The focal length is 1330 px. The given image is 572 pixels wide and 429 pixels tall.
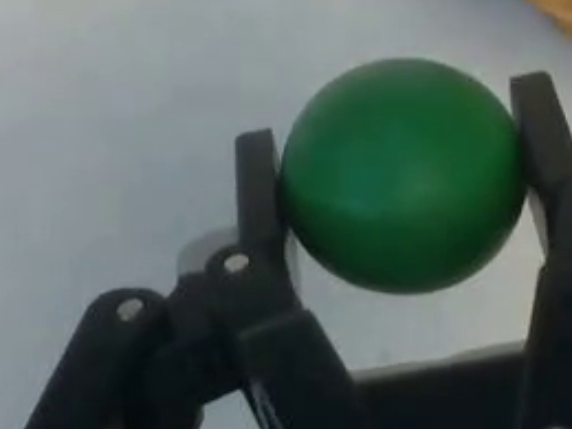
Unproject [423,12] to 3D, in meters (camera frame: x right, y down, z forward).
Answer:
(0.038, -0.055, 0.377)

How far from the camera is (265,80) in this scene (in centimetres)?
38.9

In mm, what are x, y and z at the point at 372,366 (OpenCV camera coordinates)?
(29, 50, 436)

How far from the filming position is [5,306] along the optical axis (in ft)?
1.412

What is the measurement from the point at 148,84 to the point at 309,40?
0.048 metres

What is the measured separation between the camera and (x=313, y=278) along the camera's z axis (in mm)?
421

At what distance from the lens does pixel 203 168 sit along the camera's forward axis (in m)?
0.403

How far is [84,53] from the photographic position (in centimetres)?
38.7

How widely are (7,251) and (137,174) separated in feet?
0.168

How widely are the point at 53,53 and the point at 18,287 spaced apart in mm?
81

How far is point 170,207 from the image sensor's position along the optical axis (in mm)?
410

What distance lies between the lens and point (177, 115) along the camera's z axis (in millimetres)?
395

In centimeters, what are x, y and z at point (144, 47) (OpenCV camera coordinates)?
(-4.0, -4.7, 38.5)

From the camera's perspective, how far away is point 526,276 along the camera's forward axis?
0.418m

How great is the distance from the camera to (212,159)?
0.401 m
